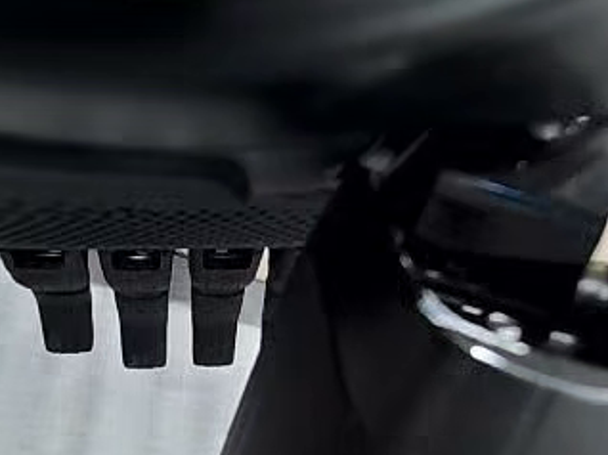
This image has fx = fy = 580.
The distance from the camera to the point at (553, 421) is 57 millimetres.
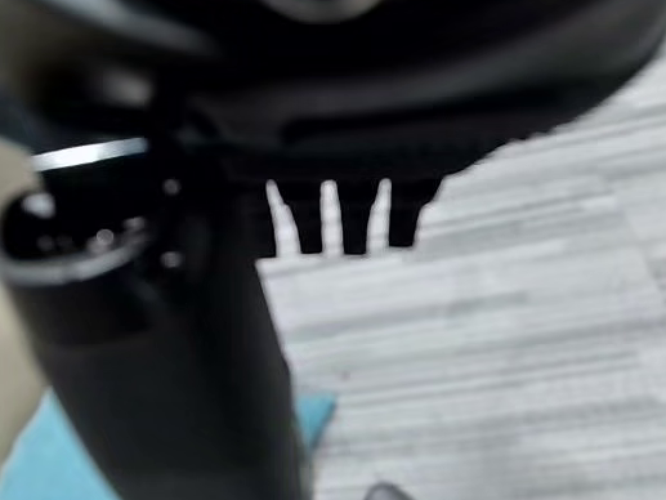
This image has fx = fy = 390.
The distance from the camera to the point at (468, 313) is 607 millimetres.
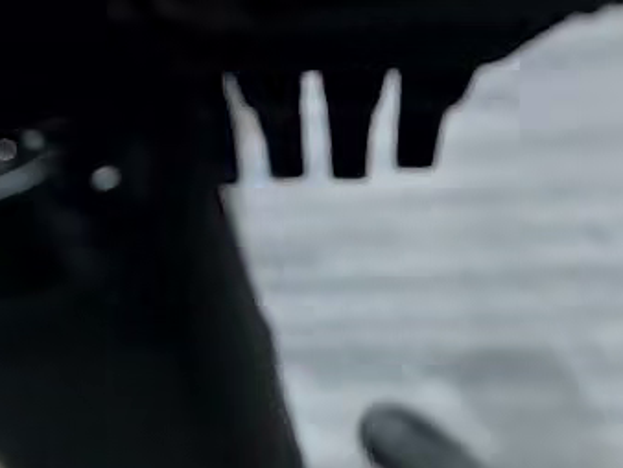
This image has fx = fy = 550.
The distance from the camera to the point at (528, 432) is 543 millimetres.
